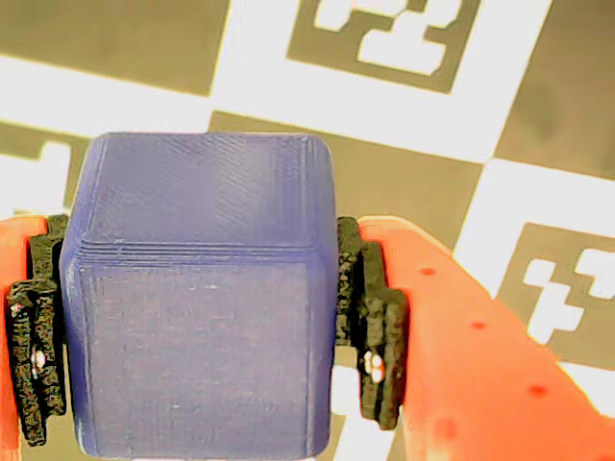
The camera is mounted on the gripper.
### Tell me how far into the scene point 545,280 sits, measured from the camera.
(A) 289 millimetres
(B) 175 millimetres
B

### In this picture, how far from the camera is point 521,253?
(A) 104 millimetres
(B) 63 millimetres
(C) 172 millimetres
C

### Now find how far point 539,262 is from point 545,280.
6 millimetres

### Camera-to-point 539,262 range?
(A) 173 millimetres
(B) 321 millimetres
A

